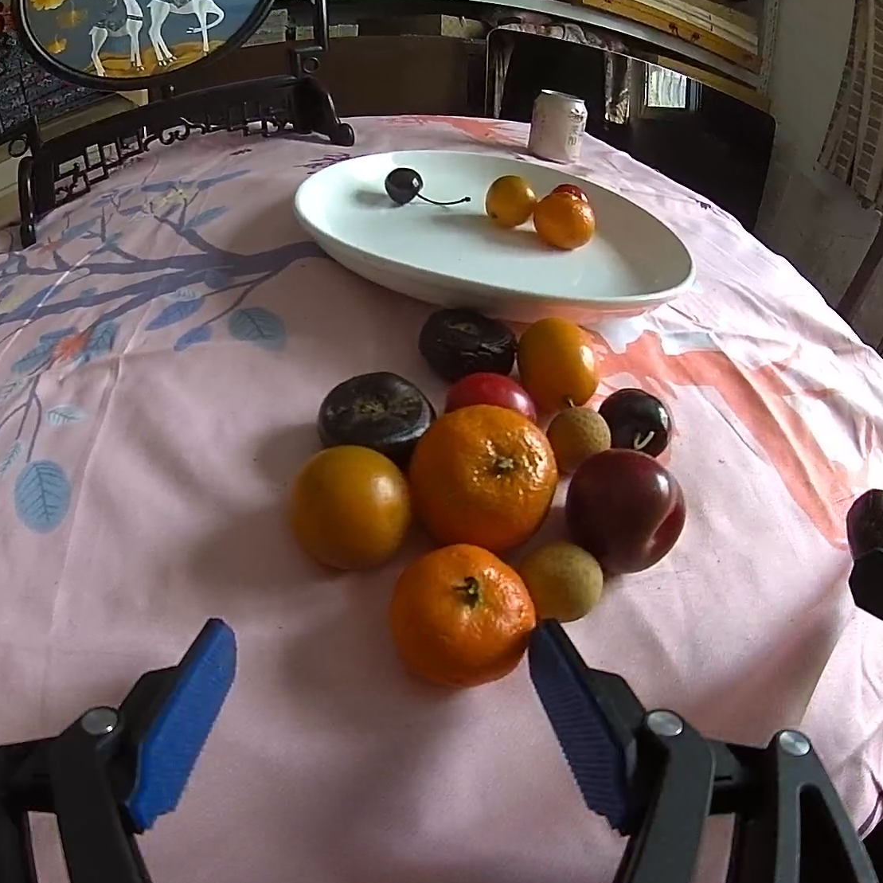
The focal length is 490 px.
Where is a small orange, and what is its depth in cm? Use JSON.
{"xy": [462, 614], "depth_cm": 11.4}
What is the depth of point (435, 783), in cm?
10.9
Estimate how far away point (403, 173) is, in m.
0.294
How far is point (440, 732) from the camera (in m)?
0.118
